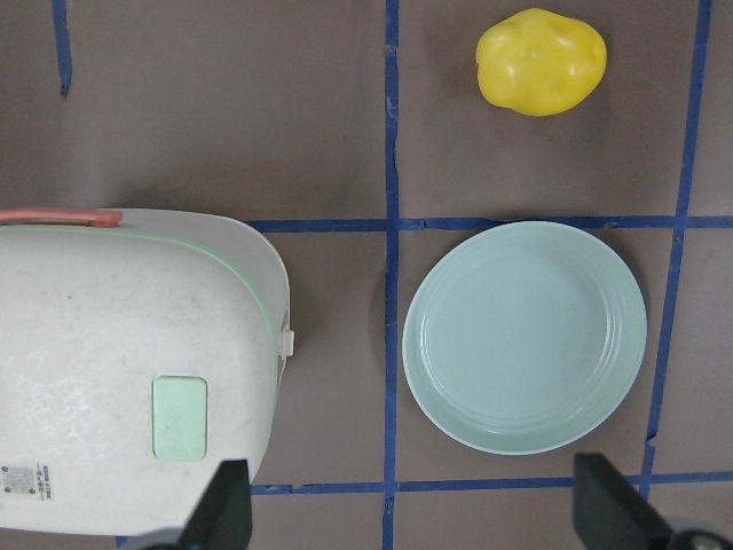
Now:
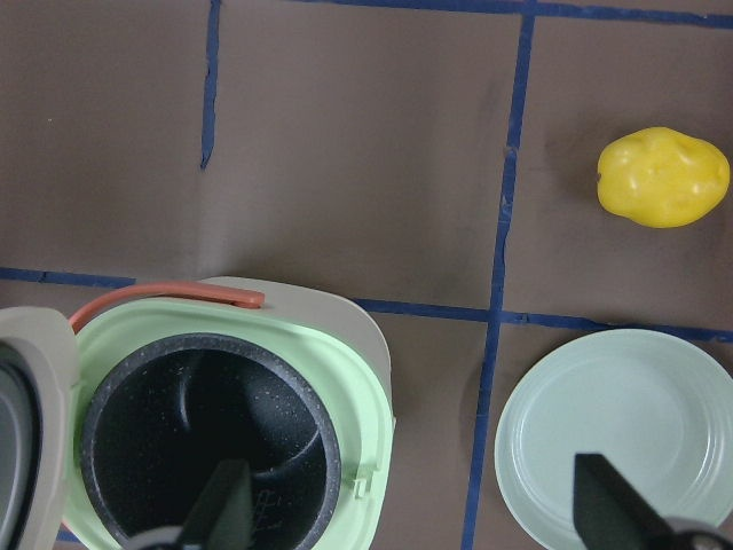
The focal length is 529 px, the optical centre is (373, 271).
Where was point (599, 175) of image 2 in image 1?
[478, 65]
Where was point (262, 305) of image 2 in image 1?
[121, 223]
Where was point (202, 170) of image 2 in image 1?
[63, 97]
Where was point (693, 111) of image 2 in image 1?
out of view
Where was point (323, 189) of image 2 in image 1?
[199, 107]
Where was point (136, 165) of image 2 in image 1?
out of view
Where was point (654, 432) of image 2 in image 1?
[556, 321]
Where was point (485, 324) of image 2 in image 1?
[383, 234]
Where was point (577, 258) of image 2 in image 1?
[468, 157]
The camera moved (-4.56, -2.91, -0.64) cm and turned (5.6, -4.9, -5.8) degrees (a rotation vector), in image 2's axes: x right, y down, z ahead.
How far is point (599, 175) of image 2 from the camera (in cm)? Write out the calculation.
Match in image 1: (478, 65)
Lens distortion: small
Corrected for the turn = (478, 65) rotated by (-5.6, 4.9, 5.8) degrees = (539, 132)
Disparity in x = 539 − 599 = -60 px
Pixels from centre = 539 − 373 = 166 px
Depth = (focal length × move right − pixels from centre × move ahead) / disparity = (529 × (-4.56) − 166 × (-0.64)) / (-60) = (-2412.24 − (-106.24)) / (-60) = -2306 / (-60) = 38.4 cm
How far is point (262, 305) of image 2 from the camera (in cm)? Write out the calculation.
Match in image 1: (121, 223)
Lens distortion: small
Corrected for the turn = (121, 223) rotated by (-5.6, 4.9, 5.8) degrees = (179, 254)
Disparity in x = 179 − 262 = -83 px
Pixels from centre = 179 − 373 = -194 px
Depth = (focal length × move right − pixels from centre × move ahead) / disparity = (529 × (-4.56) − (-194) × (-0.64)) / (-83) = (-2412.24 − 124.16) / (-83) = -2536.4 / (-83) = 30.6 cm
